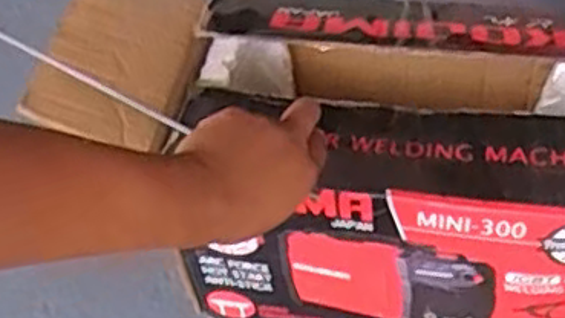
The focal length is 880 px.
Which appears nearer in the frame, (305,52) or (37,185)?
(37,185)

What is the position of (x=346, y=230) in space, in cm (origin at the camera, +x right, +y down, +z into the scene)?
(5.1, 5.5, 69.0)

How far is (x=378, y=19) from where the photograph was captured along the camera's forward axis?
0.732 m

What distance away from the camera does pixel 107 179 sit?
0.480 meters

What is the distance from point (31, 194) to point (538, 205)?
0.355m

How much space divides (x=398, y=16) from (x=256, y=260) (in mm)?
245

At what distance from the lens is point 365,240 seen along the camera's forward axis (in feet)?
2.287

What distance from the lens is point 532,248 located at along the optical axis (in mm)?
653

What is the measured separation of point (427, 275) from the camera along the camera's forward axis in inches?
28.21

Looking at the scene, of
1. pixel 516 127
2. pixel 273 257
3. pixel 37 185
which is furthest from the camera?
pixel 273 257

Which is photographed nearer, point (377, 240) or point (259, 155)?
point (259, 155)

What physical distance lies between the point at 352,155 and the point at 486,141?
0.106 m

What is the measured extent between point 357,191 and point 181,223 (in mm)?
173

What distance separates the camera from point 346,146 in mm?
689

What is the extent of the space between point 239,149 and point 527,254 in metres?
0.240

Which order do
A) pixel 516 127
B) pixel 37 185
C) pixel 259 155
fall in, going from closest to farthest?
pixel 37 185 < pixel 259 155 < pixel 516 127

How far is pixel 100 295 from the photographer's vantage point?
0.918m

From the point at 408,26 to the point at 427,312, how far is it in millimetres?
251

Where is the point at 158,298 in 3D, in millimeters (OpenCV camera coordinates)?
(-122, 139, 904)

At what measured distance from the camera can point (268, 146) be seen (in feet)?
1.954

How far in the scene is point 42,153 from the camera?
45.9cm

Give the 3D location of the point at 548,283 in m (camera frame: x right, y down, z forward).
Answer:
(0.211, 0.099, 0.687)
